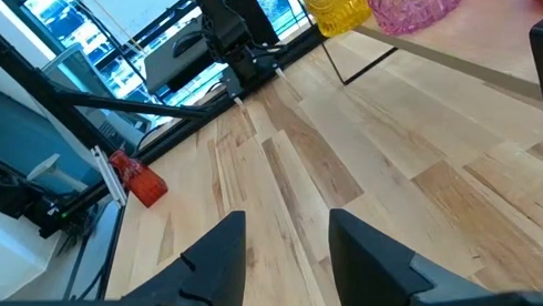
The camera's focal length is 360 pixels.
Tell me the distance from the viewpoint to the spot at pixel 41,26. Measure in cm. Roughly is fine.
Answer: Depth: 329 centimetres.
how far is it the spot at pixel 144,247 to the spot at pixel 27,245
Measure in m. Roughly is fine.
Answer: approx 3.06 metres
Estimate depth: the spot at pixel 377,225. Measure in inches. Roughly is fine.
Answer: 14 inches or so.
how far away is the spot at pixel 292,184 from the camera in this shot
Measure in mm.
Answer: I'd say 479 millimetres.
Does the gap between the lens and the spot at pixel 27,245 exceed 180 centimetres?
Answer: Yep.
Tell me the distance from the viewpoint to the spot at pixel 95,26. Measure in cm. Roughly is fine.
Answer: Roughly 332 centimetres from the viewpoint.
